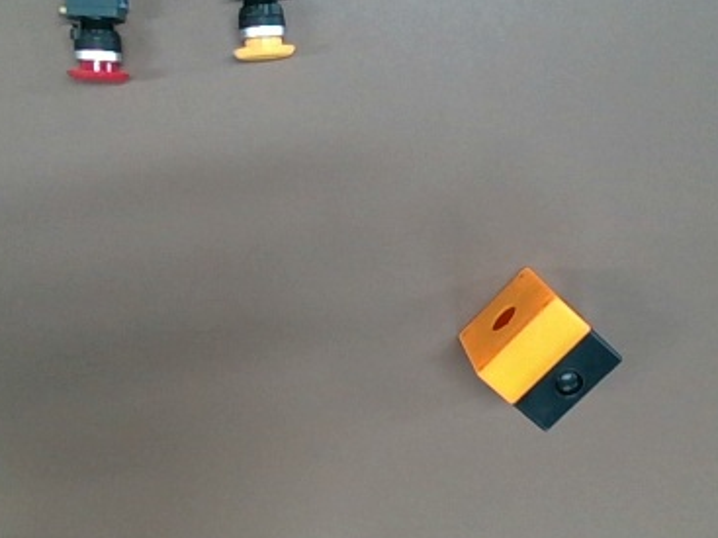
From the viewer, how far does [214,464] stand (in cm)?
58.6

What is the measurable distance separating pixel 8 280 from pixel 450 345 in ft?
1.074

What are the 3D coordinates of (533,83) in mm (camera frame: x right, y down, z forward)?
(116, -124, 519)

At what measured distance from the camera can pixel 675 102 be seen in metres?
0.528

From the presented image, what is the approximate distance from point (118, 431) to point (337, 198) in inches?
9.76

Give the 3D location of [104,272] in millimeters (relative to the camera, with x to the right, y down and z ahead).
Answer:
(-184, 3, 538)

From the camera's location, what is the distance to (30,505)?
58.6cm

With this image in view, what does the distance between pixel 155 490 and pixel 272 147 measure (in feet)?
0.942

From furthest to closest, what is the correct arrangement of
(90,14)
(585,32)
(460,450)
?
(460,450) → (585,32) → (90,14)

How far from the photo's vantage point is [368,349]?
0.566m

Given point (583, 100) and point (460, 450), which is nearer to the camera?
point (583, 100)

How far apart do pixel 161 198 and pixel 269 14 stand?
0.476 ft

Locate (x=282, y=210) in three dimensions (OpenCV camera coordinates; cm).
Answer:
(-5.4, -4.1, 53.4)

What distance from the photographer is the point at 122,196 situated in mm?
525

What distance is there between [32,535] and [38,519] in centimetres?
1.6

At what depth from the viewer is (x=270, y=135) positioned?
1.704ft

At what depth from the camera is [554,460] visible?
0.599 m

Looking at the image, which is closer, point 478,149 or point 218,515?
point 478,149

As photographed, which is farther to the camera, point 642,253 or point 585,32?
point 642,253

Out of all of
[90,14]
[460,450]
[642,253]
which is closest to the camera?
[90,14]

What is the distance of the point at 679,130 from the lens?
1.749 ft

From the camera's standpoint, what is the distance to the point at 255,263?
543 millimetres

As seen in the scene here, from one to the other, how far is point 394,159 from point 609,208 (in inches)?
6.18
